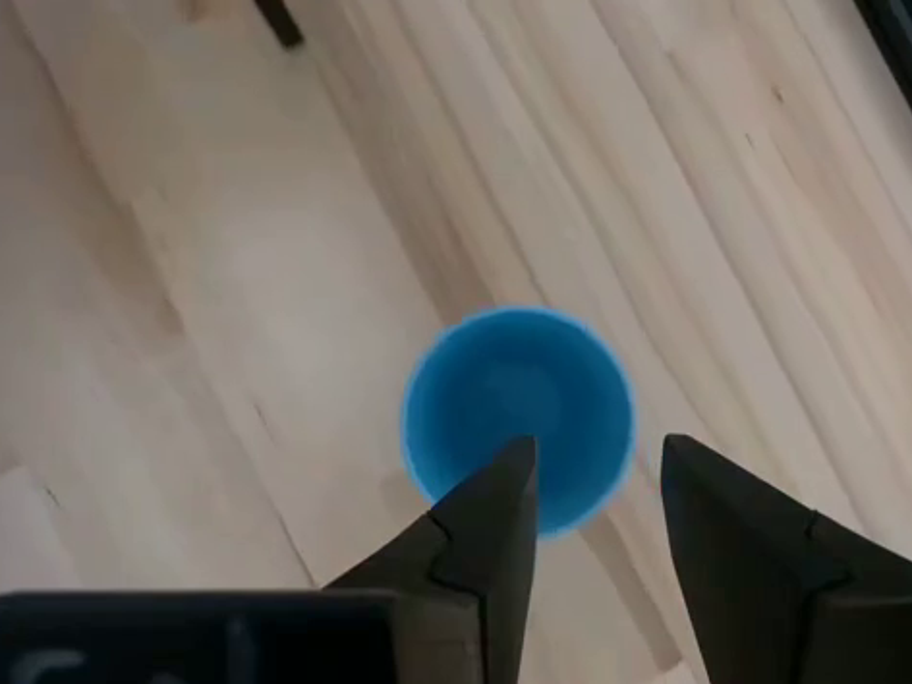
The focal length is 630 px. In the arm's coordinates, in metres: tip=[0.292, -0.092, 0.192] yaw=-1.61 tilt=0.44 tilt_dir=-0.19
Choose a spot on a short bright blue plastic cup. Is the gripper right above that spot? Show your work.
Short bright blue plastic cup: at (518, 375)
Where the gripper would land: (542, 418)
Gap right in the image ≈ -0.011 m
Gap up in the image ≈ 0.022 m
Image right, in the arm's axes = (cos(yaw), sin(yaw)) = (cos(-1.61), sin(-1.61)) = (-0.039, -0.999)
Image up, in the arm's axes = (-sin(yaw), cos(yaw)) = (0.999, -0.039)
Move = gap right × image right + gap up × image up = -0.011 × (-0.039, -0.999) + 0.022 × (0.999, -0.039) = (0.022, 0.010) m
Goal = tip + move = (0.292, -0.092) + (0.022, 0.010) = (0.314, -0.082) m
Distance to move = √(0.022² + 0.010²) = 0.024 m
Lined up (within 0.02 m)? 0.024 ≥ 0.02, so no
